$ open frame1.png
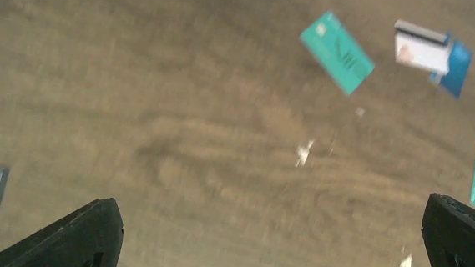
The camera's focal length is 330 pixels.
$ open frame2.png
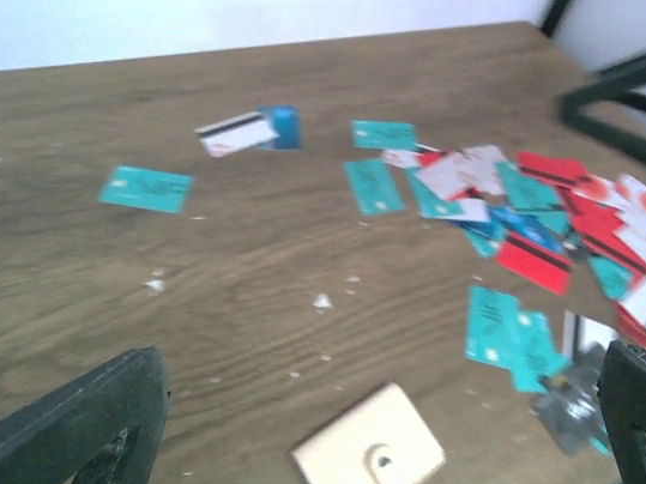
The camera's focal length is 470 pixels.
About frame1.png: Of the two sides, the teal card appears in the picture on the right.
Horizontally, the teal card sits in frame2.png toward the left.
